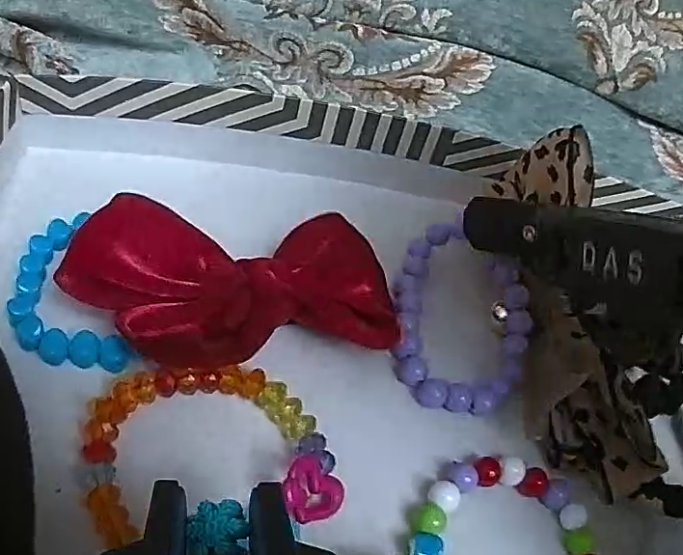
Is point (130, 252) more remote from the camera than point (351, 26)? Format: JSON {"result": false}
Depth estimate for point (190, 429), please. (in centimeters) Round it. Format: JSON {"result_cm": 16}
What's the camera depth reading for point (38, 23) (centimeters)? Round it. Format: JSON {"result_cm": 27}
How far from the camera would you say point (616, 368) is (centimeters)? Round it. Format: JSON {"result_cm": 19}
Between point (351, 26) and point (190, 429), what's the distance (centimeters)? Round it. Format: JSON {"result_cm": 24}
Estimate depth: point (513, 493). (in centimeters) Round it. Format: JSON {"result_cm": 17}
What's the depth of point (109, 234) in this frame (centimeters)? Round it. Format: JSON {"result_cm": 17}
